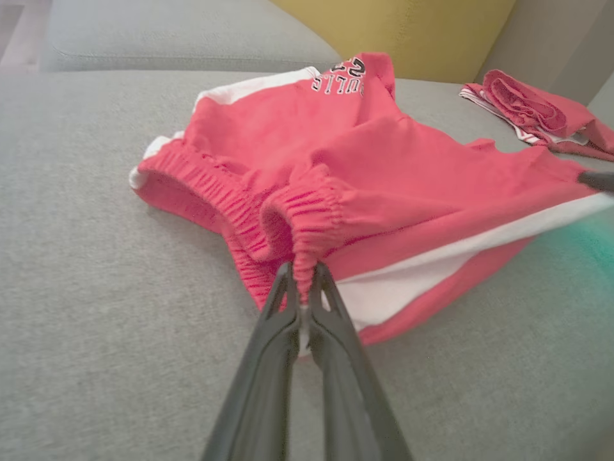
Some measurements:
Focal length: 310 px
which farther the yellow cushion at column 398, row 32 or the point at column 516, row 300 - the yellow cushion at column 398, row 32
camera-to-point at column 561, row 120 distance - 38.0cm
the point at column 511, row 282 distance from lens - 22.1cm
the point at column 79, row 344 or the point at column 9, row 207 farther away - the point at column 9, row 207
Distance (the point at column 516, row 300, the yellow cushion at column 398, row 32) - 60.7cm
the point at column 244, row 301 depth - 16.4cm
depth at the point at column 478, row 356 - 18.0cm
